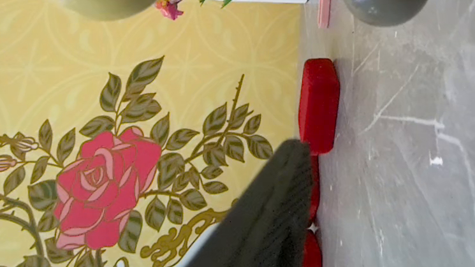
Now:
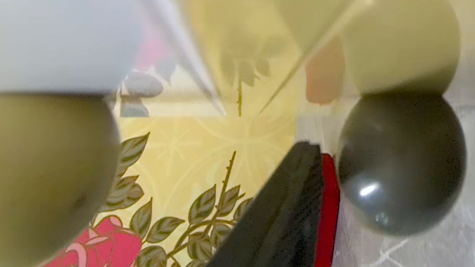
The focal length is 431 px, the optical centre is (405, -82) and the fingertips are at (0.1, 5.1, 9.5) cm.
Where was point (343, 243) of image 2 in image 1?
[344, 121]
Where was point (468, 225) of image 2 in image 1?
[441, 61]
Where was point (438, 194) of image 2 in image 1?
out of view
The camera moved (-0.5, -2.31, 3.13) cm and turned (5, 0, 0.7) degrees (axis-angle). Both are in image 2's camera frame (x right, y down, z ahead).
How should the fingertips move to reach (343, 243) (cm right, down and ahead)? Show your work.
Same point in image 1: (344, 121)
Lens distortion: small
Corrected for the turn = (344, 121) rotated by (-5, 0, -0.7) degrees = (344, 170)
Parallax in y = 170 - 243 = -73 px
Pixels from centre = 170 - (-82) = 252 px
Depth = (focal length * move down - pixels from centre * move ahead) / parallax = (431 * (-2.31) - 252 * 3.13) / (-73) = (-995.61 - 788.76) / (-73) = -1784.37 / (-73) = 24.4 cm
Right of the camera ≈ -3.6 cm
Down from the camera ≈ 17.2 cm
From the fingertips = (right, down, depth) - fingertips = (-3.6, 17.2, 24.4) - (0.1, 5.1, 9.5) = (-3.7, 12.1, 14.9) cm
Between the fingers? no
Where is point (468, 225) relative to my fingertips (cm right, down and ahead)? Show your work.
Same point in image 1: (441, 61)
Lens distortion: small
Corrected for the turn = (441, 61) rotated by (-5, 0, -0.7) degrees = (444, 104)
Parallax in y = 104 - 225 = -121 px
Pixels from centre = 104 - (-82) = 186 px
Depth = (focal length * move down - pixels from centre * move ahead) / parallax = (431 * (-2.31) - 186 * 3.13) / (-121) = (-995.61 - 582.18) / (-121) = -1577.79 / (-121) = 13.0 cm
Right of the camera ≈ 1.9 cm
Down from the camera ≈ 8.6 cm
From the fingertips = (right, down, depth) - fingertips = (1.9, 8.6, 13.0) - (0.1, 5.1, 9.5) = (1.8, 3.5, 3.5) cm
Between the fingers? no
